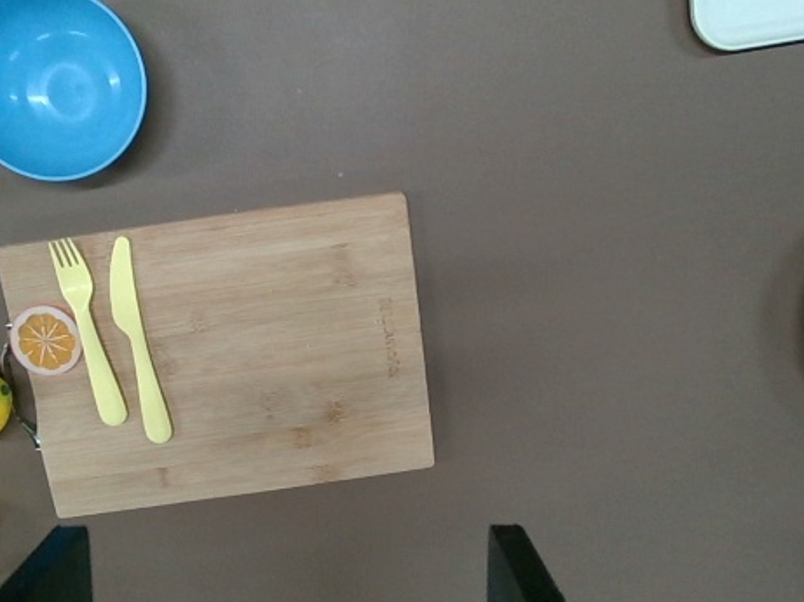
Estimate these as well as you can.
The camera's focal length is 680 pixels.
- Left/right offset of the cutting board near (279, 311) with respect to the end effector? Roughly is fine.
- For the cutting board near (279, 311): 3 cm to the left.
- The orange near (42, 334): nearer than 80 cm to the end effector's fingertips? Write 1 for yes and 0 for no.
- 1
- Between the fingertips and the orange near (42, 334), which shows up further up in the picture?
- In the picture, the orange near (42, 334) appears further up.
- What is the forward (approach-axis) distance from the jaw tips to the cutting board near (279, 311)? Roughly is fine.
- 39 cm from the fingertips.
